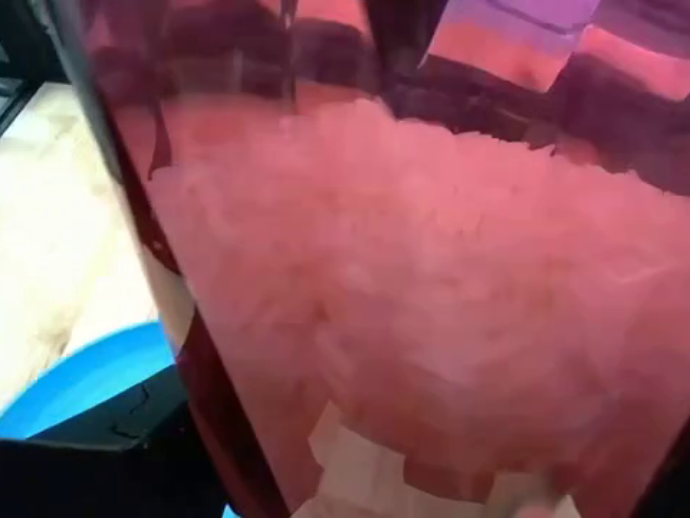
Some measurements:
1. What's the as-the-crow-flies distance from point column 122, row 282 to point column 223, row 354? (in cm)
Approximately 32.4 cm
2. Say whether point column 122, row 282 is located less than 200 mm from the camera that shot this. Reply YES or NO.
NO
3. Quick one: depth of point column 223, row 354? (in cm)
Approximately 6.3 cm
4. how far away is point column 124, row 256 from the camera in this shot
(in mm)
Approximately 366 mm
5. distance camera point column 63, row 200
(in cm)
Approximately 40.1 cm
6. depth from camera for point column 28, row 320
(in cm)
Approximately 33.4 cm
